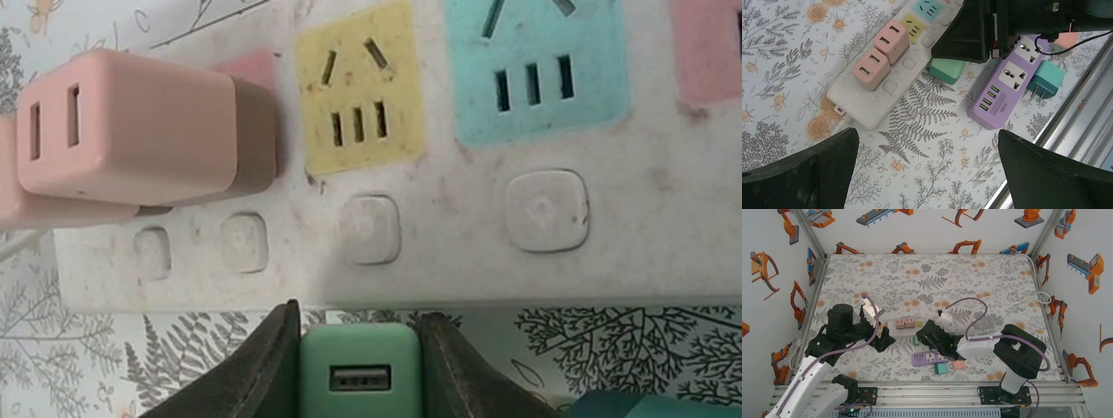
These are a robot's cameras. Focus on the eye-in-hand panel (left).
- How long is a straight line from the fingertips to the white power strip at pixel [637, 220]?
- 2.5 inches
